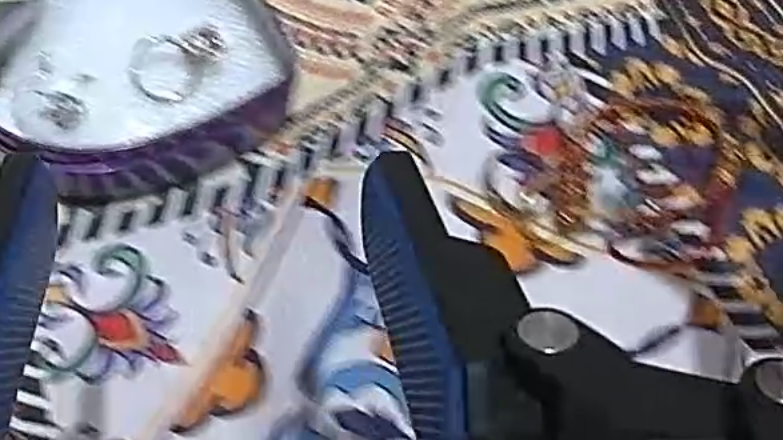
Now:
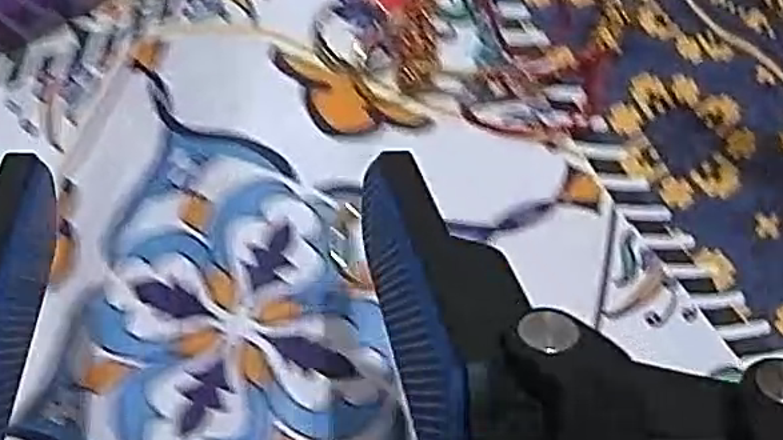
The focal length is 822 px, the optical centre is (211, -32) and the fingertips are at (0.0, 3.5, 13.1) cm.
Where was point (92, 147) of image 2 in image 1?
[271, 279]
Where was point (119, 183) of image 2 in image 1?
[306, 318]
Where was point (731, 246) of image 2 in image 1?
out of view
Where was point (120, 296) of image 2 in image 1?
[322, 423]
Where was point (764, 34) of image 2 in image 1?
out of view
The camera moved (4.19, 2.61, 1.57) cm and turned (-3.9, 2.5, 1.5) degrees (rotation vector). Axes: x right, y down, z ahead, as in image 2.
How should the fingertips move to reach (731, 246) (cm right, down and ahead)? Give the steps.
In image 1: out of view, so can't triangulate
Depth by eye ≈ 15.9 cm
Right of the camera ≈ 12.4 cm
Down from the camera ≈ 6.6 cm
Offset = (right, down, depth) - fingertips = (12.4, 6.6, 15.9) - (0.0, 3.5, 13.1) = (12.4, 3.1, 2.8) cm
If I closed now, would that point be between the fingertips? no
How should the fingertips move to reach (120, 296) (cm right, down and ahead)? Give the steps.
In image 1: (322, 423)
Lens distortion: too large to triangulate
Depth by eye ≈ 17.0 cm
Right of the camera ≈ -2.0 cm
Down from the camera ≈ 7.2 cm
Offset = (right, down, depth) - fingertips = (-2.0, 7.2, 17.0) - (0.0, 3.5, 13.1) = (-2.0, 3.7, 3.9) cm
If I closed now, would that point be between the fingertips? no
